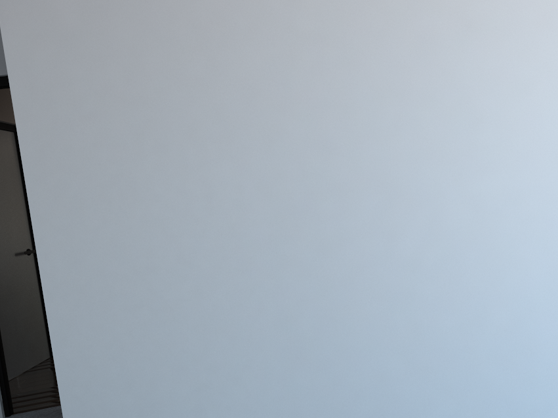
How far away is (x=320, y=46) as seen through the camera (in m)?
2.17

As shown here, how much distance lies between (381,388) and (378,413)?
0.10m

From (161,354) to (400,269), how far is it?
964 millimetres

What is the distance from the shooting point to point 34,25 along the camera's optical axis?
2.25 m

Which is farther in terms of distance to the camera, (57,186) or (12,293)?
(12,293)

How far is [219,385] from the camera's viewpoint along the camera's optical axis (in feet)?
7.30

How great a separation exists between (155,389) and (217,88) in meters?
1.17

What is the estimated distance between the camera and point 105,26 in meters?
2.23

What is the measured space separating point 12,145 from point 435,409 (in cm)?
446

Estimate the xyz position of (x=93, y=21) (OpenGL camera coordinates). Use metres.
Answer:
(-0.69, 0.70, -2.24)

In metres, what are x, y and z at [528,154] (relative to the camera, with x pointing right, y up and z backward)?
(0.94, 0.21, -2.11)

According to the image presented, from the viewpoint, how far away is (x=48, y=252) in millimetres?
2268

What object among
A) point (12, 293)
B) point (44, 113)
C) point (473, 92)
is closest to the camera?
point (473, 92)

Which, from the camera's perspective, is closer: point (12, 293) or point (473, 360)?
point (473, 360)

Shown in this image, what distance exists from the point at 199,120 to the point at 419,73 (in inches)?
33.5

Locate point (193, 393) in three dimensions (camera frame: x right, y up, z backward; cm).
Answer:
(-33, -70, -223)

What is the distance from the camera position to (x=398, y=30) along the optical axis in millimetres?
2139

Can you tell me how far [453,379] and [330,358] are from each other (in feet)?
1.56

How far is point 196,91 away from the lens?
2208mm

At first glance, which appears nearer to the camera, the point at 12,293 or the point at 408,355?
the point at 408,355

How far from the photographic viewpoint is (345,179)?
217 cm

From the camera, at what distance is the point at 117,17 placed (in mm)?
2226

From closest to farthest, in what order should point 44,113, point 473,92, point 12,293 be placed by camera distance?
point 473,92 < point 44,113 < point 12,293
